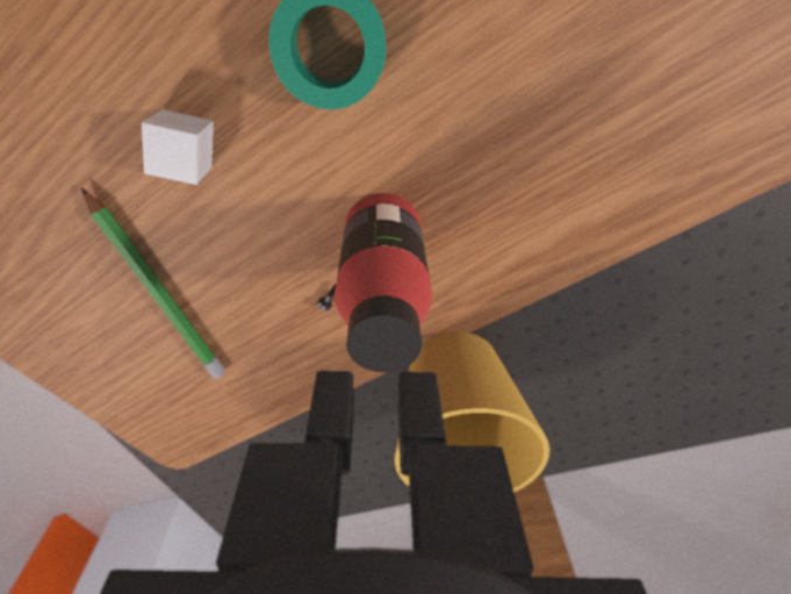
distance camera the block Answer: Depth: 212 mm.
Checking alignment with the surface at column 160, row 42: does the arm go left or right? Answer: Confirmed: left.
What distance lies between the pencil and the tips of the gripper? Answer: About 205 mm from the pencil.
